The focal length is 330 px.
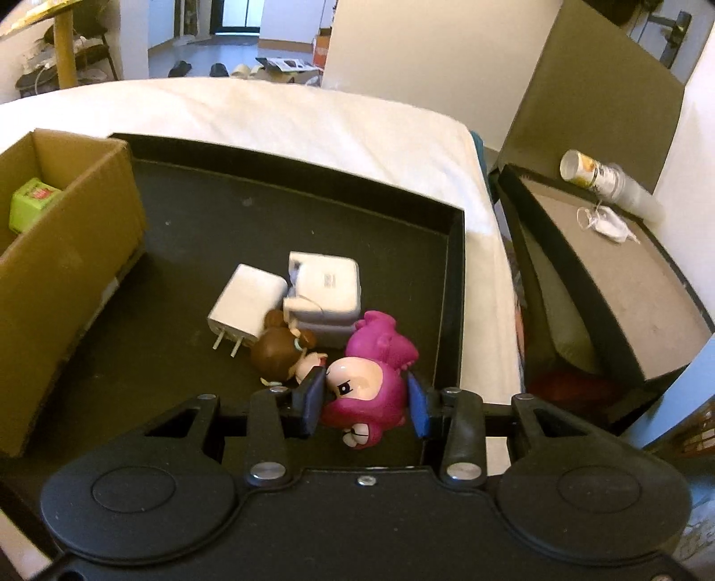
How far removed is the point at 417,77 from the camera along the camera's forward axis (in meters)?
1.171

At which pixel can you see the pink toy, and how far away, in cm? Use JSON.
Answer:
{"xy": [365, 384], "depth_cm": 12.7}

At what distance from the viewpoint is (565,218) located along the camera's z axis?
1.378ft

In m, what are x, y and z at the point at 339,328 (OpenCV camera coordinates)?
(-0.016, 0.019, 0.184)

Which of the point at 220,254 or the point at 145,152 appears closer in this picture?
the point at 220,254

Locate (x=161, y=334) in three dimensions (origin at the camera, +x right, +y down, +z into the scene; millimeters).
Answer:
(-133, 26, 185)

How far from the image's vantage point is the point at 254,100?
15.95 inches

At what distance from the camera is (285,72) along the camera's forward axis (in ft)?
3.767

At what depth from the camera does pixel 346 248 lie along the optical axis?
261 mm

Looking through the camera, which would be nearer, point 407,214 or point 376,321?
point 376,321

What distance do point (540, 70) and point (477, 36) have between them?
2.820 ft

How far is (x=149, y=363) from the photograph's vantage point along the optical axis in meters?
0.172

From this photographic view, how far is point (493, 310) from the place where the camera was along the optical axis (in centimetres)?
24.0

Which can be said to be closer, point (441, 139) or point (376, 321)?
point (376, 321)

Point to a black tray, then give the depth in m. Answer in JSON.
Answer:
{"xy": [452, 250], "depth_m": 0.271}

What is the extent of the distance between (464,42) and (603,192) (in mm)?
987

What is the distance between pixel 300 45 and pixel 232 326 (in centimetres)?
259.0

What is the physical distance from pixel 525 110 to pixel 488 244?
376mm

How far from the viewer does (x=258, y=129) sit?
35.3 cm
